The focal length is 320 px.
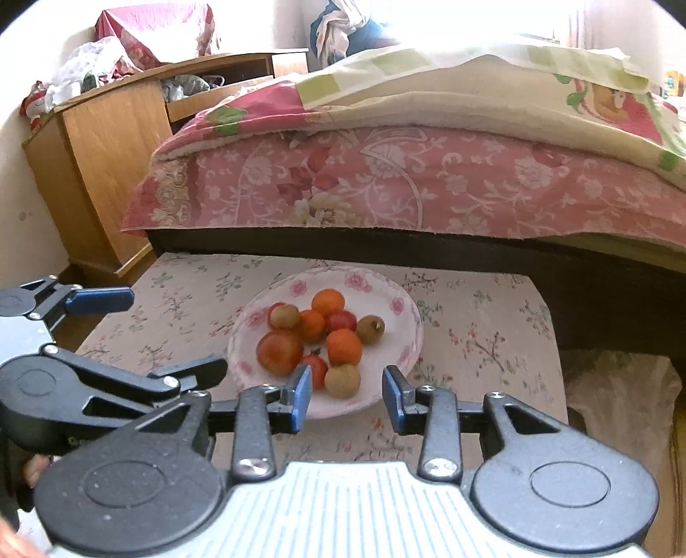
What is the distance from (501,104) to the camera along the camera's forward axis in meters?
0.24

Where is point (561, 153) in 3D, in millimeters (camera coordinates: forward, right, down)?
(241, 214, -144)

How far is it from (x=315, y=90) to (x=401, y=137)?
107mm

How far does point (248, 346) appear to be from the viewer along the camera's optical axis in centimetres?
27.0

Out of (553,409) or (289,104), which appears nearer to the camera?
(553,409)

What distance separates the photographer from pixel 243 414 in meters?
0.08

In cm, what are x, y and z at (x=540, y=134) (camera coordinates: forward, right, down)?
(24.0, 18.9, -16.0)

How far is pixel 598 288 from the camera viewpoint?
28.5cm

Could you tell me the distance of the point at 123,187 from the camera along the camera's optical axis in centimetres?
61.9

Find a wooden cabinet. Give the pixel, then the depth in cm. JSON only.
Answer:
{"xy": [107, 146], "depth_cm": 54.0}

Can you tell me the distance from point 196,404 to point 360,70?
0.35 m

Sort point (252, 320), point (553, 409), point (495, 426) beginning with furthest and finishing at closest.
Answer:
point (252, 320) > point (553, 409) > point (495, 426)

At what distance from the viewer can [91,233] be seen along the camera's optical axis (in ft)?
2.04

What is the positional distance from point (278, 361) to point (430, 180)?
215 mm

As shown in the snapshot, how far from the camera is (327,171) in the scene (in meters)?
0.32

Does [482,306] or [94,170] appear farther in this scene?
[94,170]

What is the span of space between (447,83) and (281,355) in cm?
28.2

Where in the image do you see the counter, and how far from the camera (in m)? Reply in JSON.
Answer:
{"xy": [485, 309], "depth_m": 0.290}

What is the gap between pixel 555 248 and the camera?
0.28 meters
